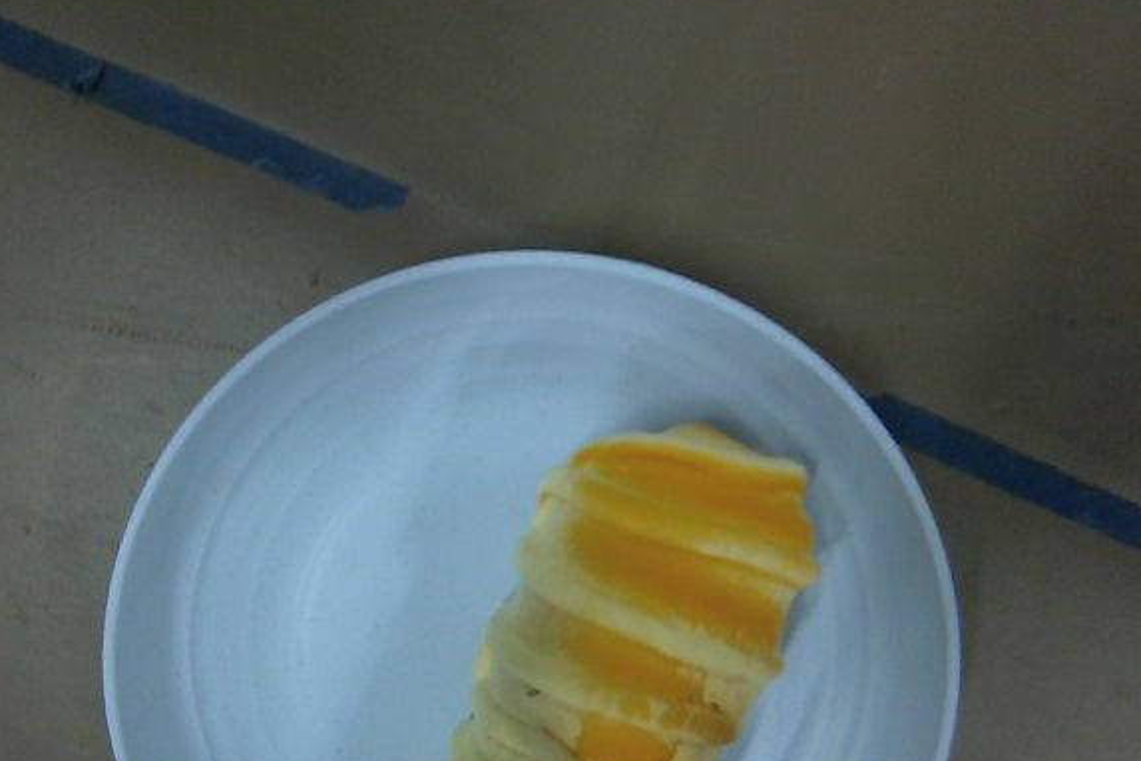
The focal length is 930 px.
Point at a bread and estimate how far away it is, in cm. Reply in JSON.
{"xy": [666, 552], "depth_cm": 19.0}
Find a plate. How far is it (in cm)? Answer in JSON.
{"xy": [329, 522], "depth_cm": 23.1}
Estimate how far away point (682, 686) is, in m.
0.19
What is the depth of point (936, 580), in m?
0.21
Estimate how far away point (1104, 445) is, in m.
0.23
